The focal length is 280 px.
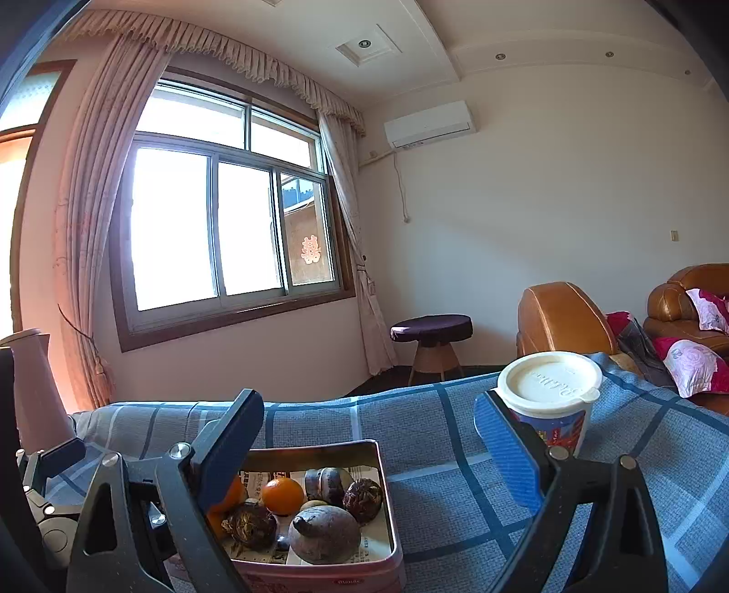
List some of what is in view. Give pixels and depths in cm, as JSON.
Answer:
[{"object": "lidded printed mug", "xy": [549, 402], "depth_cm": 18.1}, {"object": "pink metal tin", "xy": [390, 507], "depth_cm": 15.7}]

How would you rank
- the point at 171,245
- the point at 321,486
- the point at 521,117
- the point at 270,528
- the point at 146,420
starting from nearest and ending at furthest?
1. the point at 270,528
2. the point at 321,486
3. the point at 146,420
4. the point at 171,245
5. the point at 521,117

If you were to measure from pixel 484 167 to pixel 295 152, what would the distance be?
1.608 meters

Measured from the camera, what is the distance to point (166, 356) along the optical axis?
3.388 feet

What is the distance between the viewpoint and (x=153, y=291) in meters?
1.063

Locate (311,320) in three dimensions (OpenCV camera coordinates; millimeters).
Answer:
(-390, 45, 1930)

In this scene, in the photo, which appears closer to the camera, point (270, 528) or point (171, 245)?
point (270, 528)

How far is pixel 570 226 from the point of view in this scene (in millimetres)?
1727

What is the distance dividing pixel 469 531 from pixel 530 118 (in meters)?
2.720

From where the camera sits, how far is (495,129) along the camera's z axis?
6.041ft

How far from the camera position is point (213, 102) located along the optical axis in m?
1.283

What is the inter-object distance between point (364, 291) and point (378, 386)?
814mm

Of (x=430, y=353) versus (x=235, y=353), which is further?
(x=430, y=353)

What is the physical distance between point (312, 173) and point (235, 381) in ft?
5.558

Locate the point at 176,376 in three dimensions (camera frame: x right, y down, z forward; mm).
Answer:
(-890, 287, 1064)

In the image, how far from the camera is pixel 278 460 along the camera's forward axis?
253 mm

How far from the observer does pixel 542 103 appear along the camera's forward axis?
5.080 ft

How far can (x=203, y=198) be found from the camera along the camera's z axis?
1.312 meters
